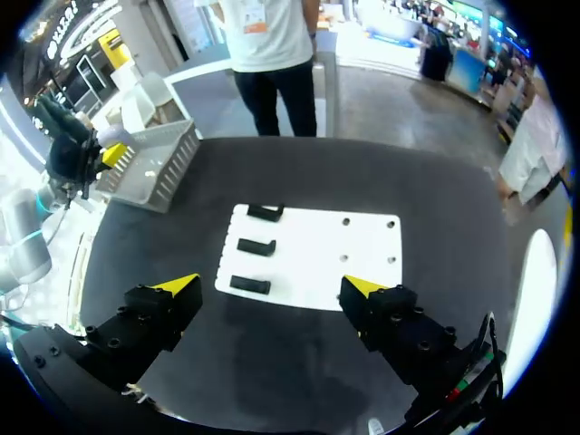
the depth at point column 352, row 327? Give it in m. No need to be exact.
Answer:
around 0.23m
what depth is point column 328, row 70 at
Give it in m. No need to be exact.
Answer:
around 0.75m
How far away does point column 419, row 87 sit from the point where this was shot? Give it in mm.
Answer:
around 1520mm
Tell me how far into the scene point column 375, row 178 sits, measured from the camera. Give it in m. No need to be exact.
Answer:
around 0.33m
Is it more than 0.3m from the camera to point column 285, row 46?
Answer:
yes
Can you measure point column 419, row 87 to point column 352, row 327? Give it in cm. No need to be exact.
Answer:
around 270cm
